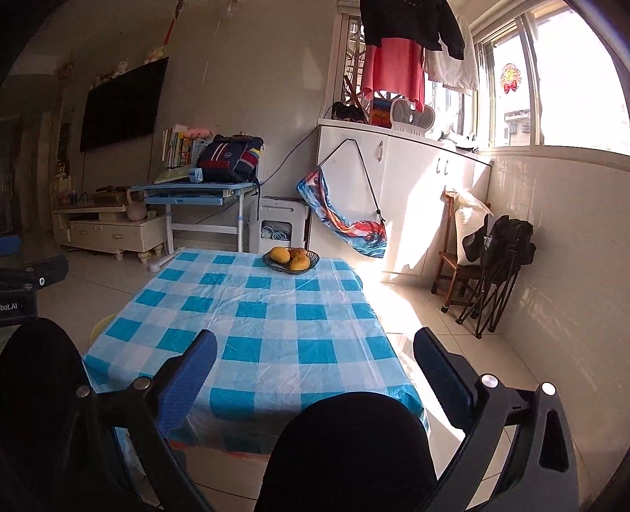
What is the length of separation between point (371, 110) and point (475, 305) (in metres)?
1.510

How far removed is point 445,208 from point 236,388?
1554mm

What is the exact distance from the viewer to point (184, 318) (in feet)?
1.225

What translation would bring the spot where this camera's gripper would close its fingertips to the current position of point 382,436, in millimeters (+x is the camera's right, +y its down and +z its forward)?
(50, 96, 18)

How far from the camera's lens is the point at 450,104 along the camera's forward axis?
1.453 m

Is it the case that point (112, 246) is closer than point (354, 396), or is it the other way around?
point (354, 396)

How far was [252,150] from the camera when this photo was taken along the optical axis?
1.231 meters

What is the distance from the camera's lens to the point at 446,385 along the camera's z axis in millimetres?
76

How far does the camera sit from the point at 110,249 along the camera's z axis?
4.610 ft

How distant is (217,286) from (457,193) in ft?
4.823

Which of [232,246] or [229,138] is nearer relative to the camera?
[229,138]

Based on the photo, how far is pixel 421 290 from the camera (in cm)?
154.8

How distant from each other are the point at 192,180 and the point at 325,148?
77.3 cm

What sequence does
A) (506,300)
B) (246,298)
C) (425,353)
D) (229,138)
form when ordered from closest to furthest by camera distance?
(425,353) < (246,298) < (506,300) < (229,138)

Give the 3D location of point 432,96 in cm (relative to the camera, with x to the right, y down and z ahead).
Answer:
(95.4, -137.6, 145.5)

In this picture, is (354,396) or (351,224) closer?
(354,396)

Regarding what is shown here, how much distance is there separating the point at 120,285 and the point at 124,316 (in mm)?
1189

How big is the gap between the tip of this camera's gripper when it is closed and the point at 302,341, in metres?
0.248

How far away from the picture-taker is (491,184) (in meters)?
1.278

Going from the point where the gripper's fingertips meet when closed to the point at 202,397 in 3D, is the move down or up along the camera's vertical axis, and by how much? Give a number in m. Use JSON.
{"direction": "down", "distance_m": 0.122}

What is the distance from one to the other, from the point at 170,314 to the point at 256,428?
254 millimetres

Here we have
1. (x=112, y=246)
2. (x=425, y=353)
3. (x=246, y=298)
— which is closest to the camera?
(x=425, y=353)

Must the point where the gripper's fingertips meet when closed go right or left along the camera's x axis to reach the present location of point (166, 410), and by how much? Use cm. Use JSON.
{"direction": "left", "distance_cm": 5.0}

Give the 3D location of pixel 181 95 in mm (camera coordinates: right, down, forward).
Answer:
(-1043, -1310, 1322)

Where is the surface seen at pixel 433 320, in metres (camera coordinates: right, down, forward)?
(0.658, 0.311, 1.211)

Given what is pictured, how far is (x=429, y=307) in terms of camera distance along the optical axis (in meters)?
1.348

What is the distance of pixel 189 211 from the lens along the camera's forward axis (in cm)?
167.0
